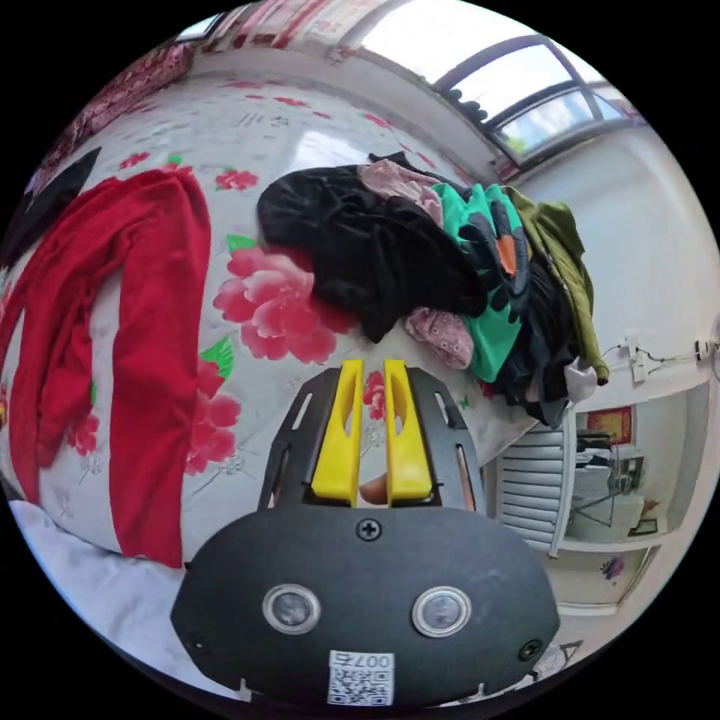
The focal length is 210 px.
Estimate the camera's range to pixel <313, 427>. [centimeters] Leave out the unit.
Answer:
7.8
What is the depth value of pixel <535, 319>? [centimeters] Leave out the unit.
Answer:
35.2
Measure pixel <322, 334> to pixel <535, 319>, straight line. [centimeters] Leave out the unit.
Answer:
43.9
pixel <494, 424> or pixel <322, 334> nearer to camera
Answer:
pixel <322, 334>
